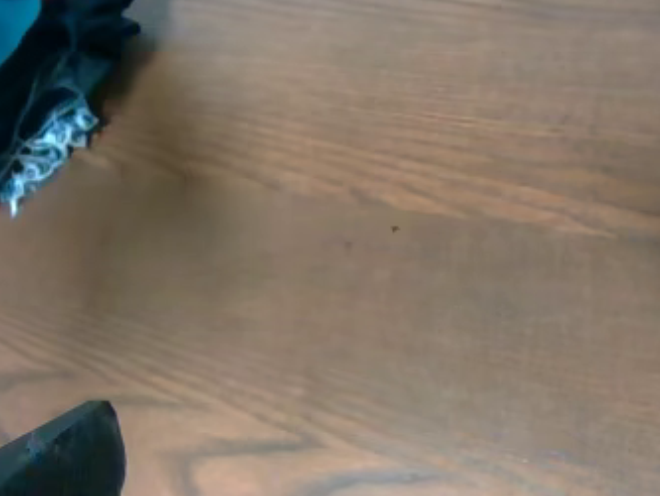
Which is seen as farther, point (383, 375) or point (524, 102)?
point (524, 102)

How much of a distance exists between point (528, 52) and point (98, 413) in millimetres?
491

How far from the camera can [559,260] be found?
42.6 cm

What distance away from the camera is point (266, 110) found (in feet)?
1.937

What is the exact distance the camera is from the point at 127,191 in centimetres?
61.0

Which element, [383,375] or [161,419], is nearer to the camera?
[383,375]

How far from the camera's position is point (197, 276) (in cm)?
53.9

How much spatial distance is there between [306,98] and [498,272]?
0.247 metres

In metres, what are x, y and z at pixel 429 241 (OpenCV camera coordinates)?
(0.074, -0.005, 0.471)

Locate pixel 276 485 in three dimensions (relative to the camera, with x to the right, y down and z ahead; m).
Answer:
(-0.033, 0.155, 0.440)

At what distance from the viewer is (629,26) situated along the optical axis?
481 mm

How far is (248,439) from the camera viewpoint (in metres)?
0.462

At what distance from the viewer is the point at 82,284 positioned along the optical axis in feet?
1.905

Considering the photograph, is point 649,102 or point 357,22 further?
point 357,22

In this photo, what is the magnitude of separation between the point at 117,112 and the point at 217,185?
16.3 centimetres

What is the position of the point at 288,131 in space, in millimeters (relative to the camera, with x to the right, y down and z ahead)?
(-34, -101, 570)

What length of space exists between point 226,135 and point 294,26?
13.1cm

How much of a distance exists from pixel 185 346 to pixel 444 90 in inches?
11.38

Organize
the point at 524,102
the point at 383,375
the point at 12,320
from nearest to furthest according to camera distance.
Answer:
the point at 383,375 → the point at 524,102 → the point at 12,320

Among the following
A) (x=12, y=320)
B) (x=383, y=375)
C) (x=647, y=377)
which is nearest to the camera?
(x=647, y=377)

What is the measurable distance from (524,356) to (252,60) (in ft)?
1.267

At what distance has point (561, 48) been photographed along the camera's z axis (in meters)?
0.497

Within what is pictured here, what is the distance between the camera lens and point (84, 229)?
610 mm
